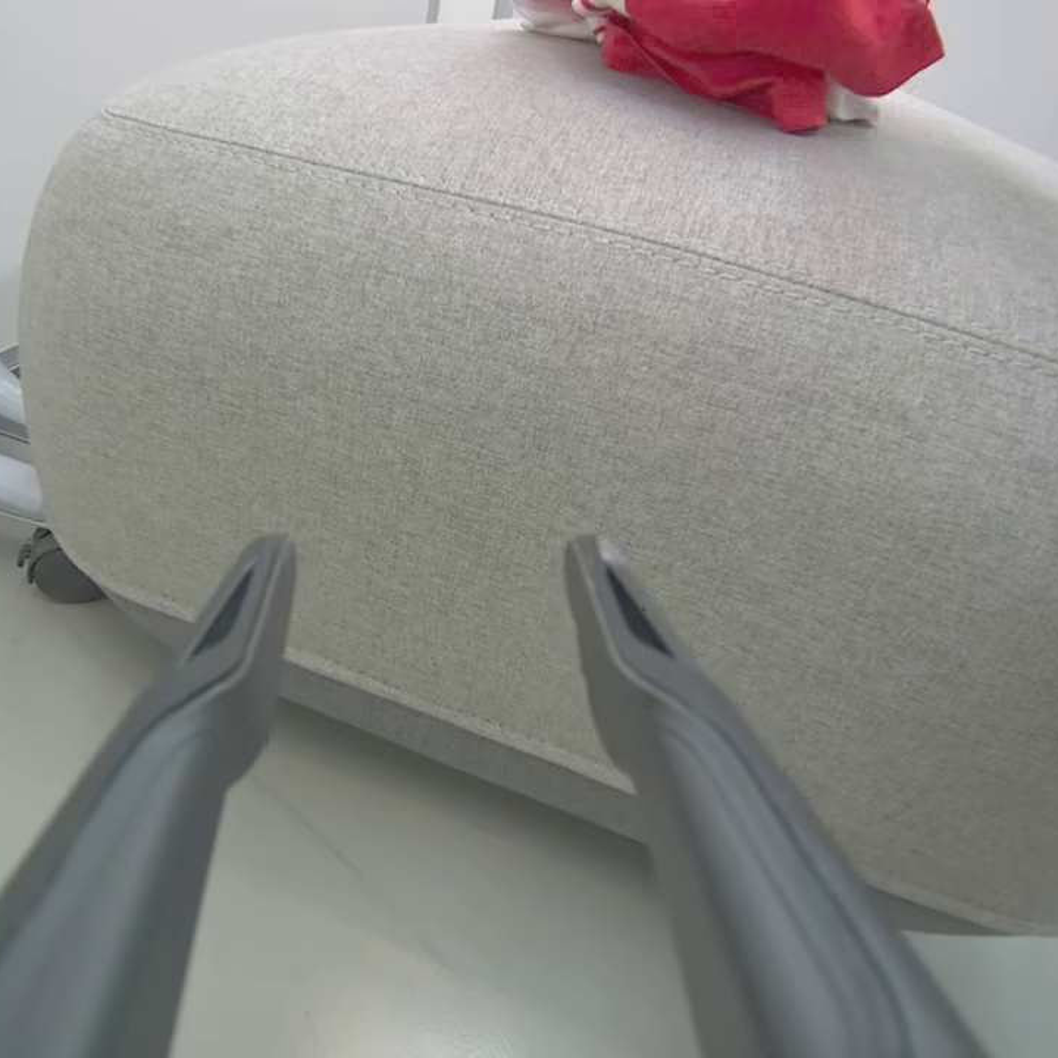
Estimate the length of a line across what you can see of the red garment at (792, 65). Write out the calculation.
Actual size ≈ 12.5 cm
Opposite edges: (607, 65), (929, 65)
Size in pixels = 929 - 607 = 322 px
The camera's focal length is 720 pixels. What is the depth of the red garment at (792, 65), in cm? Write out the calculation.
Distance = focal length * actual size / size in pixels = 720 * 12.5 / 322 = 28.0 cm
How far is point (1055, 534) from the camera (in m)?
0.205
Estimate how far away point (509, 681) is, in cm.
29.9
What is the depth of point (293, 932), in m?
0.356
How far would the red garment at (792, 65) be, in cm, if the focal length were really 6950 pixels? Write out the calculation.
Distance = focal length * actual size / size in pixels = 6950 * 12.5 / 322 = 269.8 cm
